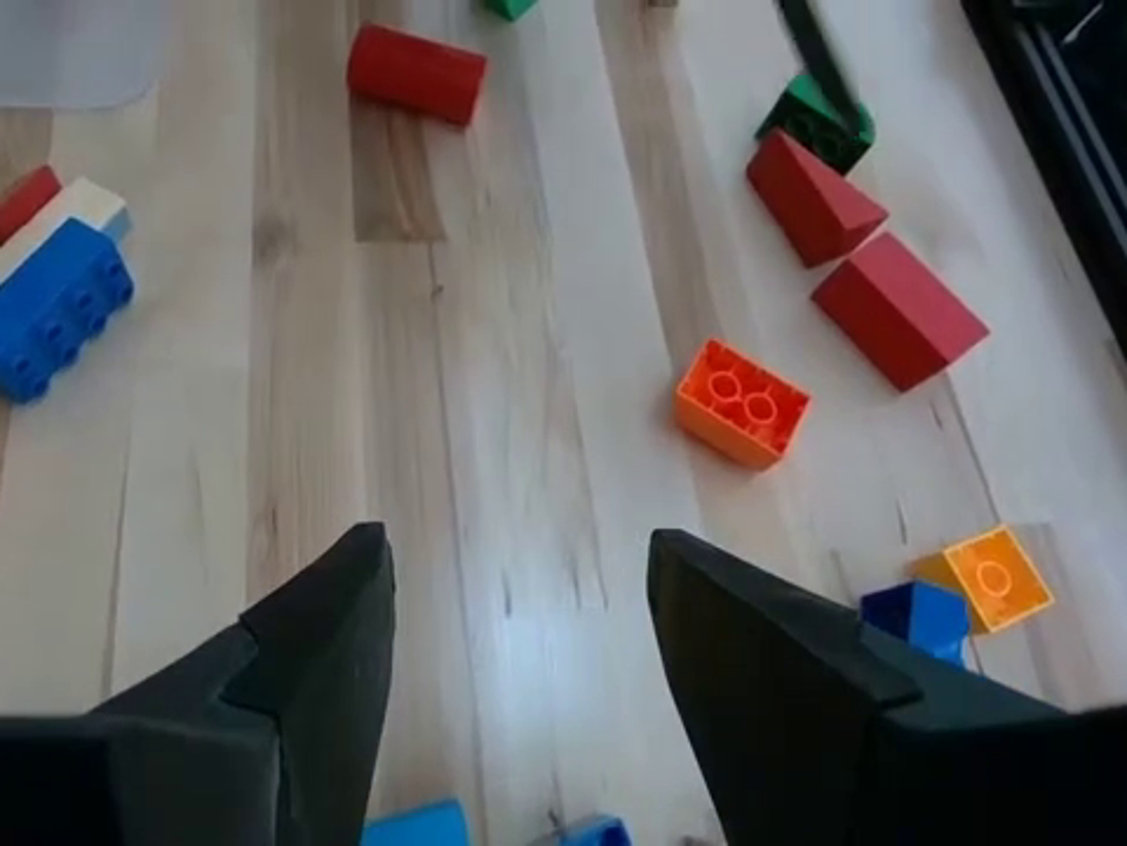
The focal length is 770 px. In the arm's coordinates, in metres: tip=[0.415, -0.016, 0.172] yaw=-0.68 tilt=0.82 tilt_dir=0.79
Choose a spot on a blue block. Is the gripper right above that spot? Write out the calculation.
Blue block: at (48, 309)
Spot straight below the gripper: (431, 698)
Gap right in the picture ≈ -0.143 m
Gap up in the picture ≈ 0.125 m
Picture right, in the arm's axes = (cos(yaw), sin(yaw)) = (cos(-0.68), sin(-0.68)) = (0.778, -0.629)
Picture up, in the arm's axes = (-sin(yaw), cos(yaw)) = (0.629, 0.778)
Move = gap right × picture right + gap up × picture up = -0.143 × (0.778, -0.629) + 0.125 × (0.629, 0.778) = (-0.033, 0.187) m
New position = tip + move = (0.415, -0.016) + (-0.033, 0.187) = (0.382, 0.171) m
Length of the move = √((-0.033)² + 0.187²) = 0.190 m
Lined up (within 0.02 m)? 0.190 ≥ 0.02, so no
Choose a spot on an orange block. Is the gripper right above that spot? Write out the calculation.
Orange block: at (740, 407)
Spot straight below the gripper: (431, 698)
Gap right in the picture ≈ 0.118 m
Gap up in the picture ≈ 0.108 m
Picture right, in the arm's axes = (cos(yaw), sin(yaw)) = (cos(-0.68), sin(-0.68)) = (0.778, -0.629)
Picture up, in the arm's axes = (-sin(yaw), cos(yaw)) = (0.629, 0.778)
Move = gap right × picture right + gap up × picture up = 0.118 × (0.778, -0.629) + 0.108 × (0.629, 0.778) = (0.160, 0.010) m
New position = tip + move = (0.415, -0.016) + (0.160, 0.010) = (0.575, -0.006) m
Length of the move = √(0.160² + 0.010²) = 0.160 m
Lined up (within 0.02 m)? 0.160 ≥ 0.02, so no
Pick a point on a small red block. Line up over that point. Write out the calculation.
Small red block: at (412, 71)
Spot straight below the gripper: (431, 698)
Gap right in the picture ≈ -0.018 m
Gap up in the picture ≈ 0.266 m
Picture right, in the arm's axes = (cos(yaw), sin(yaw)) = (cos(-0.68), sin(-0.68)) = (0.778, -0.629)
Picture up, in the arm's axes = (-sin(yaw), cos(yaw)) = (0.629, 0.778)
Move = gap right × picture right + gap up × picture up = -0.018 × (0.778, -0.629) + 0.266 × (0.629, 0.778) = (0.153, 0.218) m
New position = tip + move = (0.415, -0.016) + (0.153, 0.218) = (0.568, 0.202) m
Length of the move = √(0.153² + 0.218²) = 0.266 m
Lined up before the move (within 0.02 m)? 0.266 ≥ 0.02, so no
